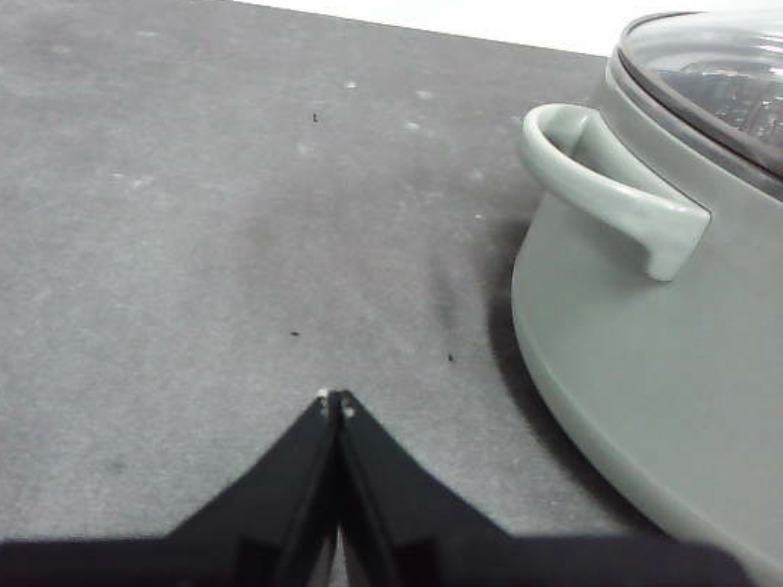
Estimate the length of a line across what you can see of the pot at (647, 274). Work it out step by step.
True span ~ 19.6 cm
Edge pixels: (647, 17), (647, 514)
Span in pixels = 514 - 17 = 497 px
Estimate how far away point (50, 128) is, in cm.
41.4
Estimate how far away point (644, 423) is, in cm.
20.6
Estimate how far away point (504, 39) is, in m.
0.733
